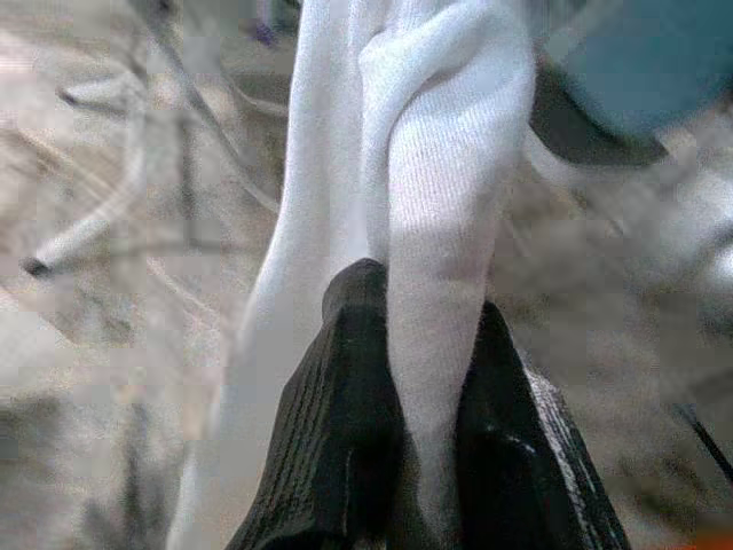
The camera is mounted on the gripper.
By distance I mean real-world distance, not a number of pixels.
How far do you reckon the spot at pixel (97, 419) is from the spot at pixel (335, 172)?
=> Somewhere around 0.837 meters.
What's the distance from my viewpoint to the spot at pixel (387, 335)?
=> Around 0.062 meters.
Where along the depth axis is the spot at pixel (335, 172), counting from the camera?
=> I'd say 0.102 meters.
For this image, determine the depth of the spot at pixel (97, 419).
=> Somewhere near 0.764 meters.
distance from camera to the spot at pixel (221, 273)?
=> It's 0.950 meters away.
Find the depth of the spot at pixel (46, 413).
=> Depth: 0.761 meters.
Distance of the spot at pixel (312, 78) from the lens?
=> The spot at pixel (312, 78) sits about 0.099 meters away.
